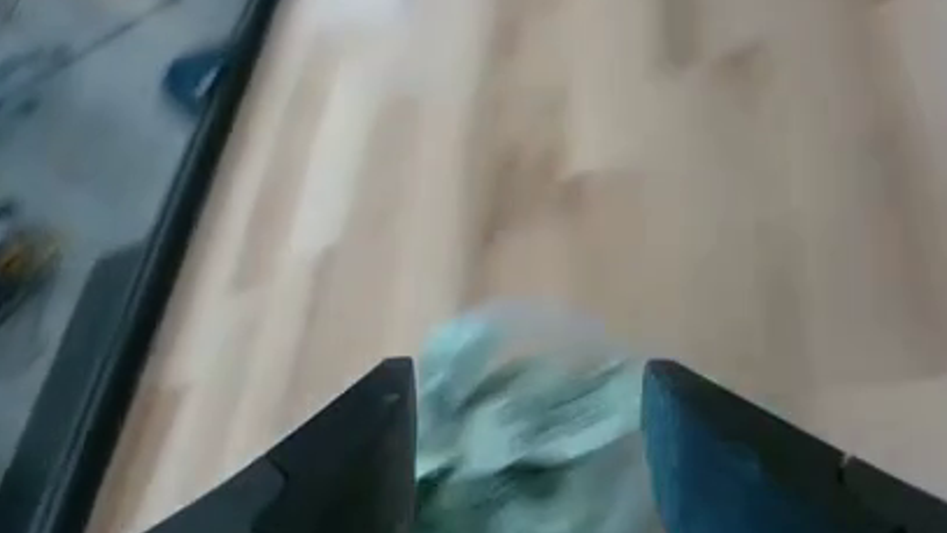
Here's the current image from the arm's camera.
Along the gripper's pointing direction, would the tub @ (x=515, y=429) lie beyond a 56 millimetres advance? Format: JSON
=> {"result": true}
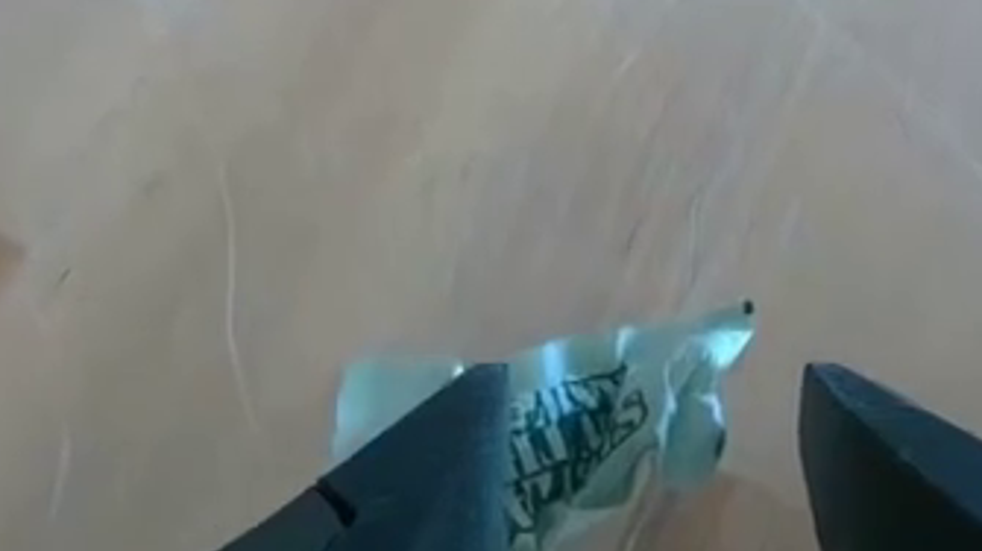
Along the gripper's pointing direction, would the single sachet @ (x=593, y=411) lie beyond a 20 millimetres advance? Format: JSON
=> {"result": false}
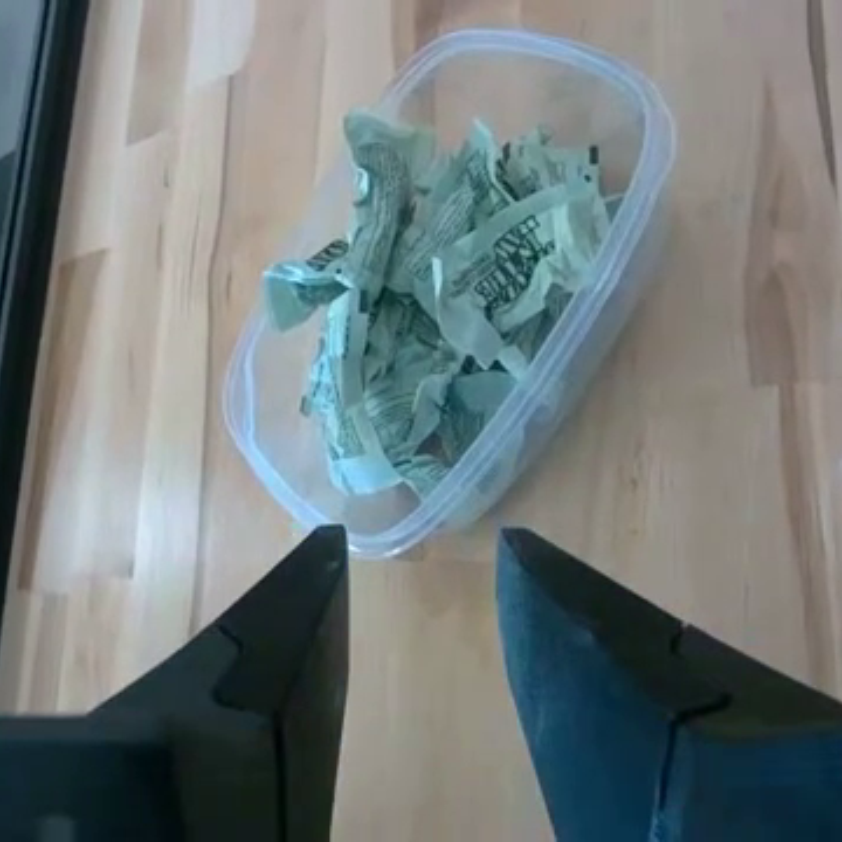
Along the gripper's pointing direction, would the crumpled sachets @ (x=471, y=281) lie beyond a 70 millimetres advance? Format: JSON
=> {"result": true}
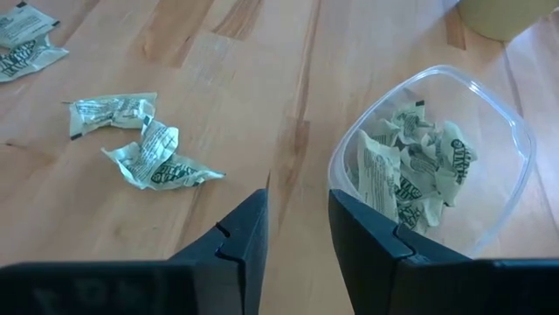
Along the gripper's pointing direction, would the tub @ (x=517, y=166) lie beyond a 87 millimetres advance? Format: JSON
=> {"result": true}
